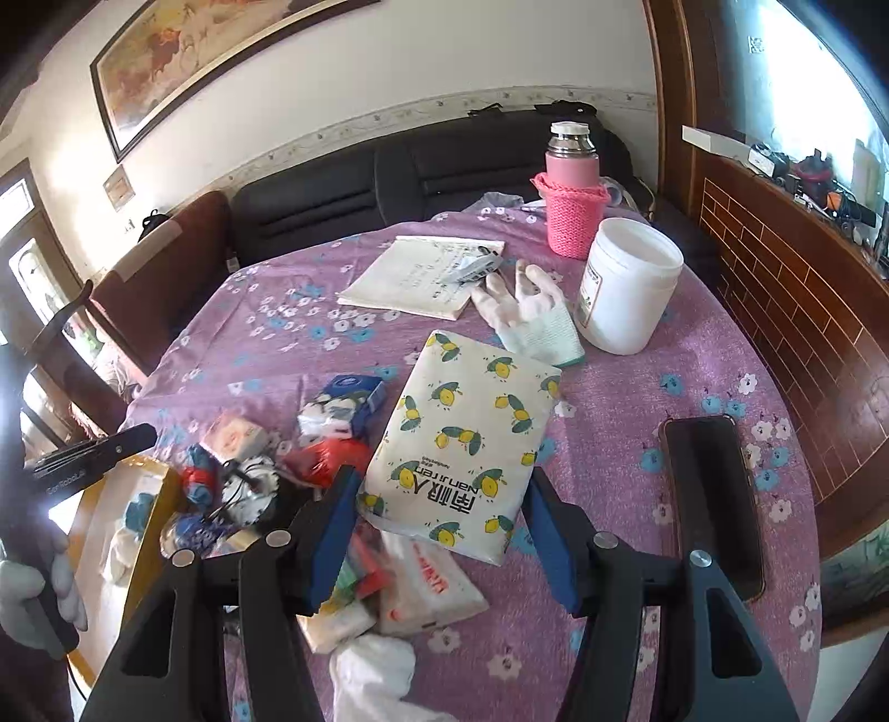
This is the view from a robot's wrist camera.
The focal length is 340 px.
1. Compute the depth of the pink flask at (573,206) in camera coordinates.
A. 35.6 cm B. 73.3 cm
A. 35.6 cm
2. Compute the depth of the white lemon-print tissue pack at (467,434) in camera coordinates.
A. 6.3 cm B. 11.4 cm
B. 11.4 cm
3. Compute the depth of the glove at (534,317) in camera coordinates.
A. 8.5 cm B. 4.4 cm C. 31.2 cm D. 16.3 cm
C. 31.2 cm
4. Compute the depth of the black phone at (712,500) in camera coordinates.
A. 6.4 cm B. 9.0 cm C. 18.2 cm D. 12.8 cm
C. 18.2 cm
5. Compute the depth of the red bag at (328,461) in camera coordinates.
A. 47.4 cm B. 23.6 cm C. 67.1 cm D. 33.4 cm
B. 23.6 cm
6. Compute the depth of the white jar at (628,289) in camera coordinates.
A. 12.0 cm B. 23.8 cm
B. 23.8 cm
